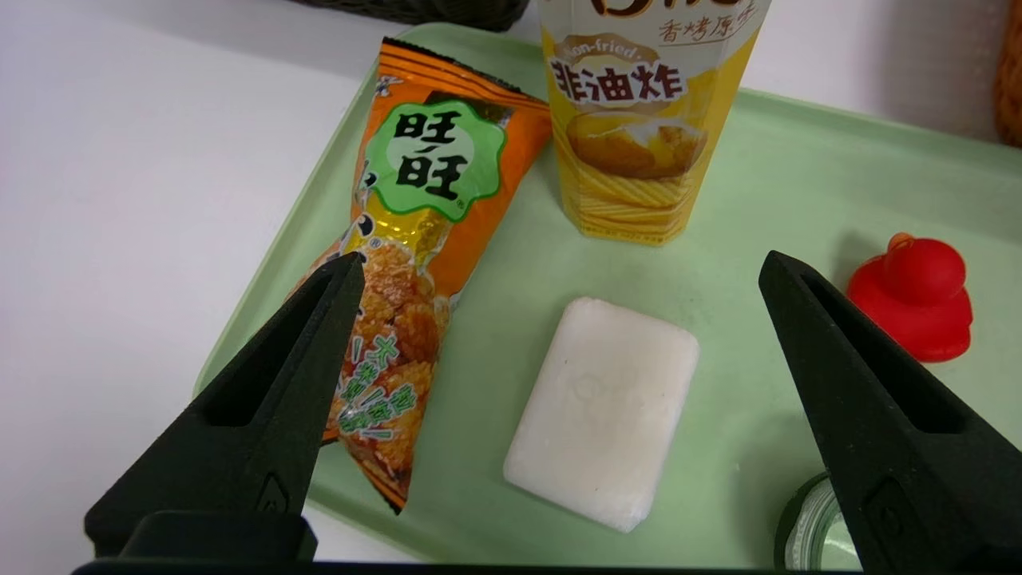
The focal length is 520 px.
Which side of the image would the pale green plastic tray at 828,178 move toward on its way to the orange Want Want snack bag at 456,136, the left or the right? left
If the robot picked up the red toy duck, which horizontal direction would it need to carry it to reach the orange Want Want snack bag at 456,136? left
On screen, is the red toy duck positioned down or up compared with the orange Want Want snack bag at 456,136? down
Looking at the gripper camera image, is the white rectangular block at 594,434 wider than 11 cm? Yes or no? no
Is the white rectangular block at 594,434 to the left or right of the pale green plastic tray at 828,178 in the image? left
